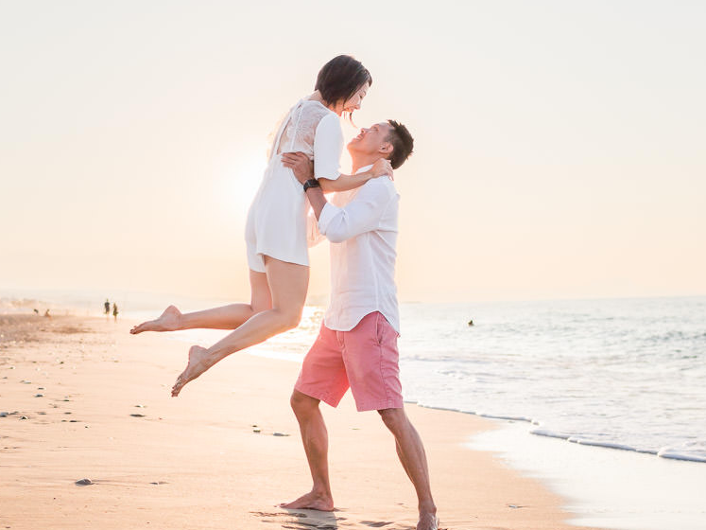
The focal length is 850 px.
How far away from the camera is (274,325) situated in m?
4.05

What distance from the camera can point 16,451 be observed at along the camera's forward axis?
5.20 metres

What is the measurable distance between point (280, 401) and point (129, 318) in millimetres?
65697

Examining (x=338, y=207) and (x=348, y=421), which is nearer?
(x=338, y=207)

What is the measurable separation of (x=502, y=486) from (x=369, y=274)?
224cm

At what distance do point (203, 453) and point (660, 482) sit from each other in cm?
316

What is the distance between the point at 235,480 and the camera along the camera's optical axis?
4.92 metres

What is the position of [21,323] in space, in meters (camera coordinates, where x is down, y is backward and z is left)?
(2.81, -41.67, 15.86)

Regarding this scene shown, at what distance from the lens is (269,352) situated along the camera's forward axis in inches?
880

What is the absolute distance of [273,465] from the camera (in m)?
5.62

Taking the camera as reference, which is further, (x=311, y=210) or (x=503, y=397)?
(x=503, y=397)

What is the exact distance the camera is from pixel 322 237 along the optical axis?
426cm

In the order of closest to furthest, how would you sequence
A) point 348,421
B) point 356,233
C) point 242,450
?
point 356,233, point 242,450, point 348,421

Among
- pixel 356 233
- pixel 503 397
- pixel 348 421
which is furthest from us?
pixel 503 397

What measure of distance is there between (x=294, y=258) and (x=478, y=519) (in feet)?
5.57

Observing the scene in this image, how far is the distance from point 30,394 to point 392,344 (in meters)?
5.78

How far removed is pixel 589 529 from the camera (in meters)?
4.30

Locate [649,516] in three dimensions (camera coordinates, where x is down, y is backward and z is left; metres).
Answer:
(1.41, -4.65, -1.67)

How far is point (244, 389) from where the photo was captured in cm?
1122

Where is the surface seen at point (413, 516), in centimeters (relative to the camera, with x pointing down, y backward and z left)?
(130, -433, -31)

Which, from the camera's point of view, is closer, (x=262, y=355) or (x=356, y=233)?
(x=356, y=233)

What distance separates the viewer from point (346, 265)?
13.5ft

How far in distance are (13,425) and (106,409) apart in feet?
4.89
